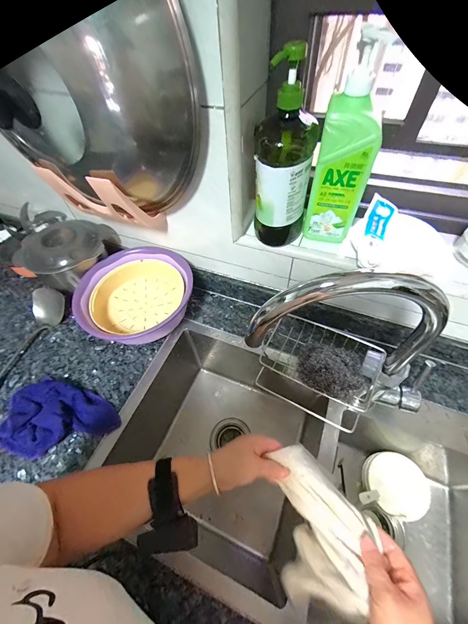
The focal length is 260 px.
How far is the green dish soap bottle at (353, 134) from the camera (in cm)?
41.1
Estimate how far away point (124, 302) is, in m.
0.582
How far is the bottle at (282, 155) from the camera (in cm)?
42.1
